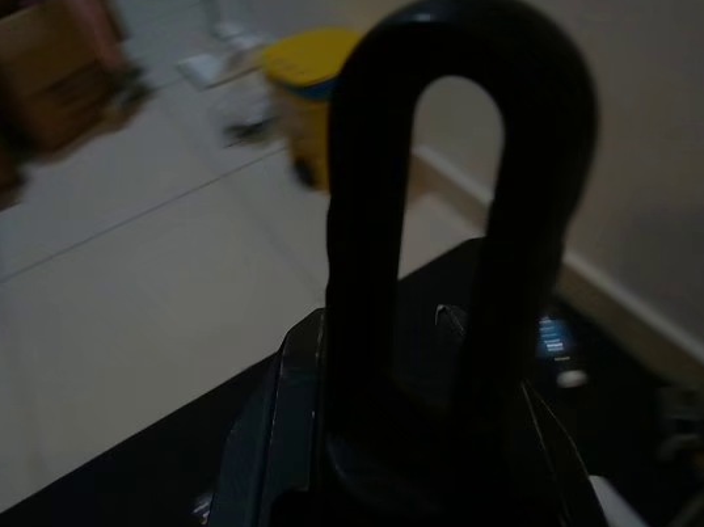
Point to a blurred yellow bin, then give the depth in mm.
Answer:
(308, 74), 887 mm

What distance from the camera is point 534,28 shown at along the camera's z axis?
6.4 cm

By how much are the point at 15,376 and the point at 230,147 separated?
2.073 ft

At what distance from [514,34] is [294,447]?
57 mm

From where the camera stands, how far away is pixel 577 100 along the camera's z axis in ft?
0.220

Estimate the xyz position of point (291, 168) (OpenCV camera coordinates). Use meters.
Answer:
(-0.126, -0.200, 1.117)

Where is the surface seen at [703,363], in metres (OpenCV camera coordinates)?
(0.413, 0.118, 0.626)

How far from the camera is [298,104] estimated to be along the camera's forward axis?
905 mm

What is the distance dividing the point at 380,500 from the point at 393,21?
61 millimetres

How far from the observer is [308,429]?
6.8 cm

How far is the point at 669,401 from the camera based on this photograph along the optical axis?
648 millimetres

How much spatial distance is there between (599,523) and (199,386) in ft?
2.538

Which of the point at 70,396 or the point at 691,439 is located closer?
the point at 691,439

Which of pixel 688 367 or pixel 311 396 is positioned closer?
pixel 311 396

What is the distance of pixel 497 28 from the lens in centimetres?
6.3

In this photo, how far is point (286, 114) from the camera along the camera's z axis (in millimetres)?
977

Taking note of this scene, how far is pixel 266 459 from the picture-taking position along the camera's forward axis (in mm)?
66

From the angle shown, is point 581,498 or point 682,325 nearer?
point 581,498
